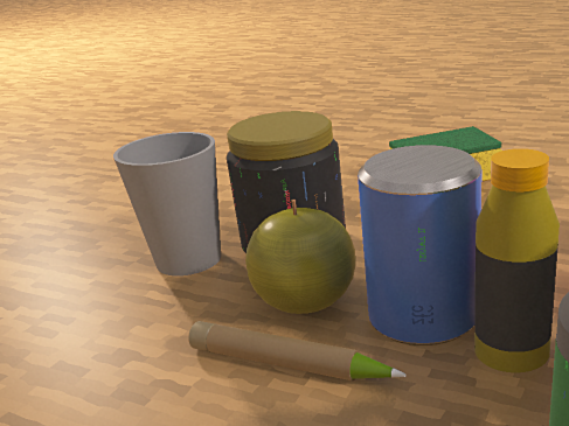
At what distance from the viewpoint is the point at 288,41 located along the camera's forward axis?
1451 mm

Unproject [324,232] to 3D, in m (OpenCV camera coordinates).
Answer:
(0.026, 0.013, 0.444)

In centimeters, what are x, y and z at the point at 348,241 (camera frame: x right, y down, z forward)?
(4.3, 1.9, 45.7)

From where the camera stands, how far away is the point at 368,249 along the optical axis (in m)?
0.416

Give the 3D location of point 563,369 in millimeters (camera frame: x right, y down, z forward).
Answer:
(115, 64, 268)

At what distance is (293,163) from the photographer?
505mm

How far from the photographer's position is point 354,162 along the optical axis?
0.741 m

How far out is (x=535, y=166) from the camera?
0.342 m

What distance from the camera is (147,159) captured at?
566 mm

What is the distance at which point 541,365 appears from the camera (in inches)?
15.19

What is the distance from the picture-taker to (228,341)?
1.405 feet

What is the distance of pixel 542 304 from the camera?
1.205 ft

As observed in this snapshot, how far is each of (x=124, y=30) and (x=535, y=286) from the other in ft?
5.347
